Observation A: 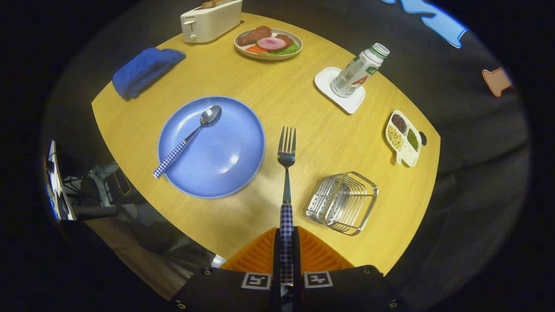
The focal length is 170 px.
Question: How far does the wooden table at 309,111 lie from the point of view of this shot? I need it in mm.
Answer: The depth is 359 mm.

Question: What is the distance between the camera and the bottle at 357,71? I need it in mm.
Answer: Approximately 283 mm.

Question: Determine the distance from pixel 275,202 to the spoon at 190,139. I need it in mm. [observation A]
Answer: Roughly 211 mm.

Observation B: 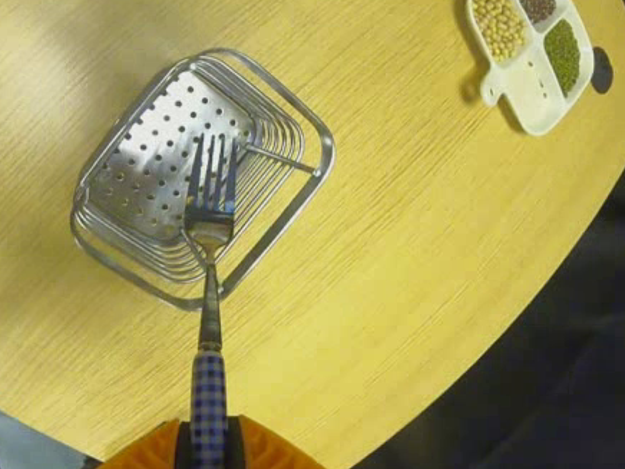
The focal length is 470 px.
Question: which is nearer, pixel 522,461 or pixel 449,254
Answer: Pixel 449,254.

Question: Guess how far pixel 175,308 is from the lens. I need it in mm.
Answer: 289 mm from the camera.

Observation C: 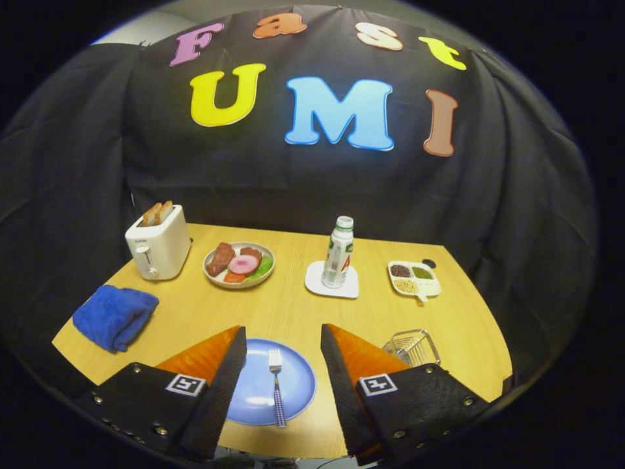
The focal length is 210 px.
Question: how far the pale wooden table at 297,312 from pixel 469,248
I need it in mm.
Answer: Around 754 mm, point to point.

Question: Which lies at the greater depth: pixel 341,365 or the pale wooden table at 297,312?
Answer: The pale wooden table at 297,312 sits farther back.

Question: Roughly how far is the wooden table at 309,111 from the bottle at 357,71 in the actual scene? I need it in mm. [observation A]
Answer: Somewhere around 154 mm.

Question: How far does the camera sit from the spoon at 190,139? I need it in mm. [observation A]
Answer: Roughly 288 mm from the viewpoint.

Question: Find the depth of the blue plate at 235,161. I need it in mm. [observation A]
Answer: Approximately 295 mm.

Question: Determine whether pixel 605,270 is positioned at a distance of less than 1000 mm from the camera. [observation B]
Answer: yes

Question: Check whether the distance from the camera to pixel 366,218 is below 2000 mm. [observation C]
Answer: yes

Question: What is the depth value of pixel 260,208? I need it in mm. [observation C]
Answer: About 762 mm.

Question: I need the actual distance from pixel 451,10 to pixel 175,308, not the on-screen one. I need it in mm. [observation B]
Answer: It's about 320 mm.

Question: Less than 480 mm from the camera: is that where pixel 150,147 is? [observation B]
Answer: yes

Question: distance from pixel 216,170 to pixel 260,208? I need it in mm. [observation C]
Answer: It comes to 239 mm.

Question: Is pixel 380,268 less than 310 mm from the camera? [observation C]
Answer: no

